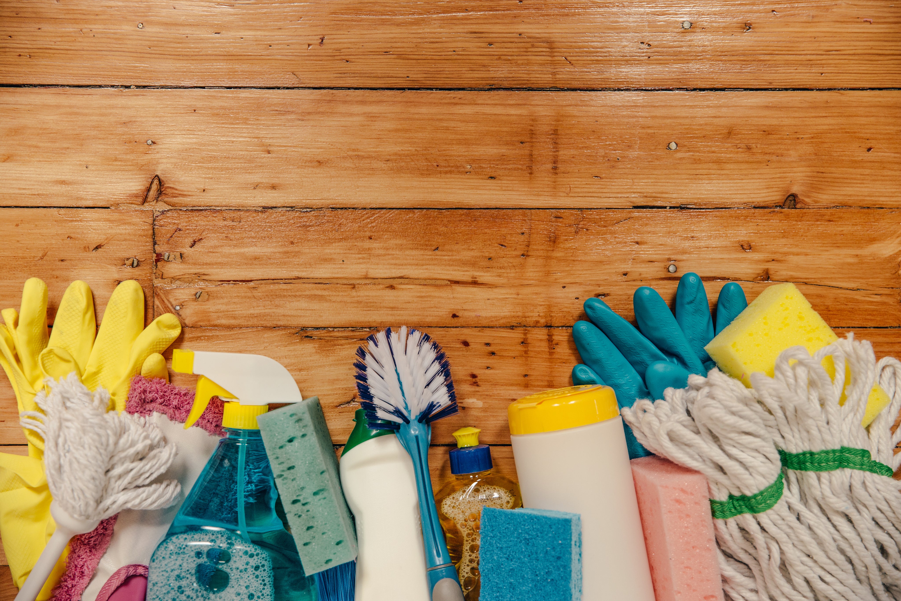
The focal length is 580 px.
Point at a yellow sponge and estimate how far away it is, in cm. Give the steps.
Position in the image: (777, 335)
Endpoints: (729, 324), (887, 395)
Size in the image = √((887 − 729)² + (395 − 324)²) = 173 px
Real size ≈ 12.8 cm
Depth = focal length × real size ÷ size in the image = 580 × 12.8 ÷ 173 = 42.9 cm
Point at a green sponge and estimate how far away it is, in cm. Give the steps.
Position in the image: (309, 485)
Endpoints: (287, 405), (332, 566)
Size in the image = √((332 − 287)² + (566 − 405)²) = 167 px
Real size ≈ 11.6 cm
Depth = focal length × real size ÷ size in the image = 580 × 11.6 ÷ 167 = 40.3 cm
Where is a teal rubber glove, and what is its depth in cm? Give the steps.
Position in the image: (651, 343)
Endpoints: (574, 383), (742, 291)
Size in the image = √((742 − 574)² + (383 − 291)²) = 192 px
Real size ≈ 15.3 cm
Depth = focal length × real size ÷ size in the image = 580 × 15.3 ÷ 192 = 46.2 cm
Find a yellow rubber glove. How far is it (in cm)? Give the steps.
Position in the image: (110, 342)
Endpoints: (40, 360), (180, 324)
Size in the image = √((180 − 40)² + (360 − 324)²) = 145 px
Real size ≈ 11.6 cm
Depth = focal length × real size ÷ size in the image = 580 × 11.6 ÷ 145 = 46.4 cm
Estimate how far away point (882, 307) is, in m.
0.48
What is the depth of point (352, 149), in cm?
47.5
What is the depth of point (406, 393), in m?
0.42
